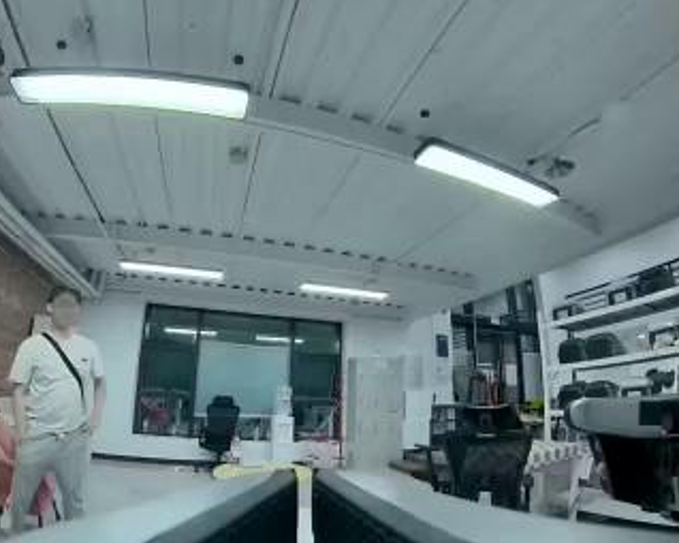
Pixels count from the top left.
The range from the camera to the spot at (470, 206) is 3.04 metres.
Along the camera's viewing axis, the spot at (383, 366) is 5.34 metres out.
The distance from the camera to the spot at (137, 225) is 3.20 metres.
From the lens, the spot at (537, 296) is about 7.19 metres away.
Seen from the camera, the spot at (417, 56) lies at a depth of 1.65 metres.
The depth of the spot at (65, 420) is 1.37 metres.
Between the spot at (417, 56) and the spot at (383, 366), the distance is 4.64 metres.
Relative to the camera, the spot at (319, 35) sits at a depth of 1.53 metres.
